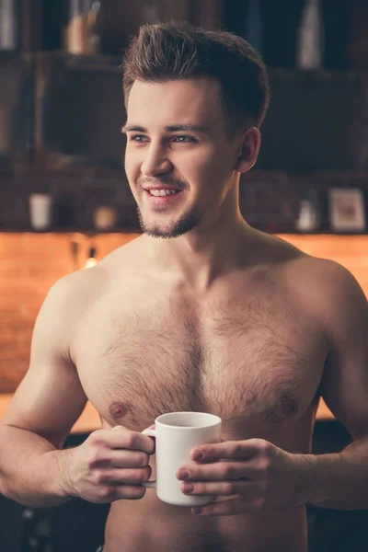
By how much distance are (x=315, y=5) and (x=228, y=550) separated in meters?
2.66

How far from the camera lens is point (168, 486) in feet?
3.37

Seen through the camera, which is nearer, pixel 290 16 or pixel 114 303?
pixel 114 303

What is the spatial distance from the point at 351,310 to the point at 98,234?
80.5 inches

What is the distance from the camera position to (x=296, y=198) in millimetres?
3547

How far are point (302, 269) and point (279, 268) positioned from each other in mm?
49

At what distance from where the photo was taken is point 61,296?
147 centimetres

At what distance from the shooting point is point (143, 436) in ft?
3.47

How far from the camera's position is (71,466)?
117cm

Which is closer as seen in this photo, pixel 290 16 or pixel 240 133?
pixel 240 133

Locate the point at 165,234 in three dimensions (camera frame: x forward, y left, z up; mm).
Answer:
(1291, 35, 78)

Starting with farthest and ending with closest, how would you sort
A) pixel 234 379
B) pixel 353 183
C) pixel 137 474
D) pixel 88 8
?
pixel 353 183
pixel 88 8
pixel 234 379
pixel 137 474

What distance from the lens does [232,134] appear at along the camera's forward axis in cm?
139

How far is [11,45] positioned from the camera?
2.94 meters

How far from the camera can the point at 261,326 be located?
140cm

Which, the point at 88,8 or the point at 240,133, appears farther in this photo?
the point at 88,8

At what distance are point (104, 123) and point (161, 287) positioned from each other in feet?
5.79

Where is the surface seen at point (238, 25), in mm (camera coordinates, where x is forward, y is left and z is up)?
(3252, -257, 1178)

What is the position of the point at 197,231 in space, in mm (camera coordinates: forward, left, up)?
(1451, -28, 94)

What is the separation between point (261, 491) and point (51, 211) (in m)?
2.35

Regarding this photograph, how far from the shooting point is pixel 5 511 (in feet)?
8.10

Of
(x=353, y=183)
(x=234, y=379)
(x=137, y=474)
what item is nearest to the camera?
(x=137, y=474)

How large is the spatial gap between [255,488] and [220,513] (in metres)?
0.07
